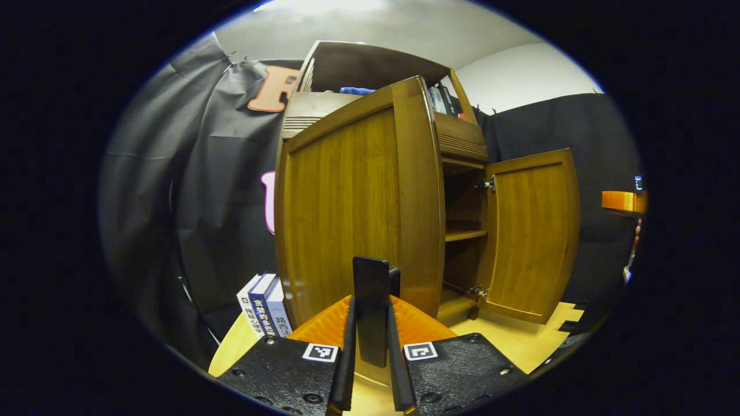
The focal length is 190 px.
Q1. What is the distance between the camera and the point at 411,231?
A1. Estimated at 13.4 cm.

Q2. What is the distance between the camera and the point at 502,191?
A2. Estimated at 39.9 cm.

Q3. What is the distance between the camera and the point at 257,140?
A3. Estimated at 53.7 cm.

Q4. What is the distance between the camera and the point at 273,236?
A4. Estimated at 59.9 cm.

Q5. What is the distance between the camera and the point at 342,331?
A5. Estimated at 7.8 cm.

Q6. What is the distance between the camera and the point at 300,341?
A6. Estimated at 6.1 cm.

